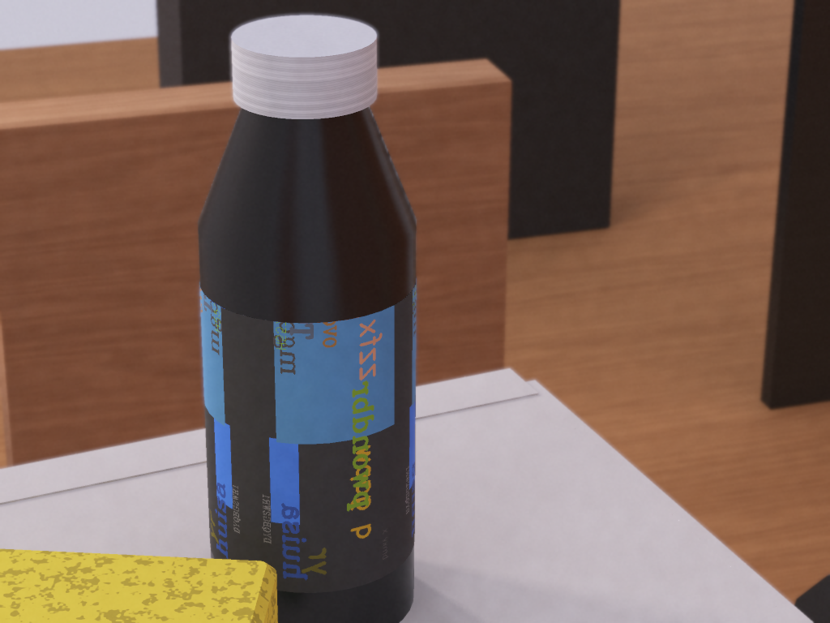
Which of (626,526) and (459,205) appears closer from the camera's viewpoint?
(626,526)

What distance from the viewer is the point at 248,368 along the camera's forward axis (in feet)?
1.42

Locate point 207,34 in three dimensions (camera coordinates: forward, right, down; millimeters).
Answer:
(3526, -354, -473)

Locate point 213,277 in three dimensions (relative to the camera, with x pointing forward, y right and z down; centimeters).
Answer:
(43.3, -4.2, -0.7)

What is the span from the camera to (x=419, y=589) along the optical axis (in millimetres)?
483

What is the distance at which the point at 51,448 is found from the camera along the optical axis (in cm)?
188.1

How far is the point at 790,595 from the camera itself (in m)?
2.74

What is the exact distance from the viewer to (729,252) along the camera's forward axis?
382.2cm

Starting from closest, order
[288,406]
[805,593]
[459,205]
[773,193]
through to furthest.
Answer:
[288,406] → [805,593] → [459,205] → [773,193]

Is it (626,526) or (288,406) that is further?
(626,526)

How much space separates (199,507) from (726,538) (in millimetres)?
2427

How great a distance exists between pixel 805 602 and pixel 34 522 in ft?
1.15

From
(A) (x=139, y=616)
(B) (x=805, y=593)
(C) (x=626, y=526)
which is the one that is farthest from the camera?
(B) (x=805, y=593)

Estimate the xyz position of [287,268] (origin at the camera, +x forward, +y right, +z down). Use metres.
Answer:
(0.421, -0.026, -0.009)

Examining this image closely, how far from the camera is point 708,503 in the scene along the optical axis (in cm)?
296.8

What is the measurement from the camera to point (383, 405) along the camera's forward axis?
1.449ft

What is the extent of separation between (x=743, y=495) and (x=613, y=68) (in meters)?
1.08

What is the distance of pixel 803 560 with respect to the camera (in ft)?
9.28

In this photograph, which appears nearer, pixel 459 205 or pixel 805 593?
pixel 805 593

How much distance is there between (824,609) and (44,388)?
1.20 meters

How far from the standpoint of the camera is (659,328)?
3.52 meters

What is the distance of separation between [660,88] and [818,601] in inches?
158.24

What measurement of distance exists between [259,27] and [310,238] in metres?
0.05
